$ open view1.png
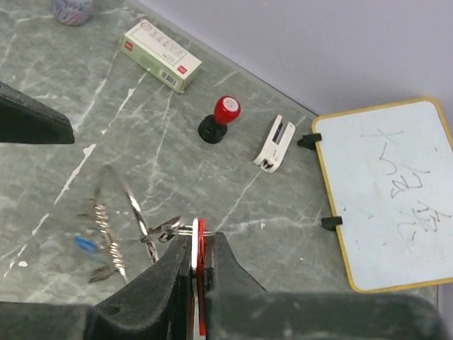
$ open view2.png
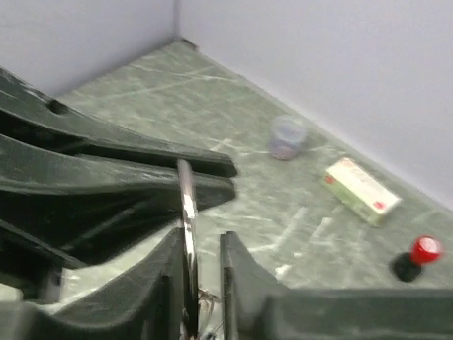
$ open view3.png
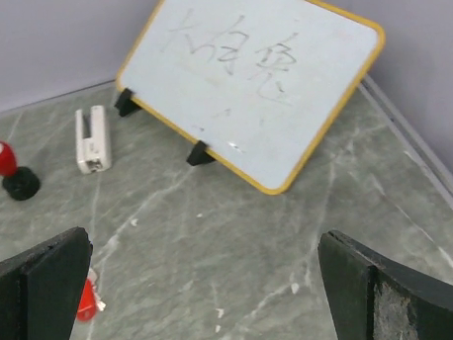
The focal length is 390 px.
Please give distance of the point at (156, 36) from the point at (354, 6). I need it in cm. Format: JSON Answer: {"estimate_cm": 32}
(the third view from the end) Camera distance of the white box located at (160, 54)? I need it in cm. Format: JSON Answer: {"estimate_cm": 58}
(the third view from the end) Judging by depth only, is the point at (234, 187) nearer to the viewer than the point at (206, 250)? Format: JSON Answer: {"estimate": false}
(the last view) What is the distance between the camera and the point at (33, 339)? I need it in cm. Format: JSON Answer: {"estimate_cm": 10}
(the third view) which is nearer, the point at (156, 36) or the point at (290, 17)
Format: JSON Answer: {"estimate": "point at (290, 17)"}
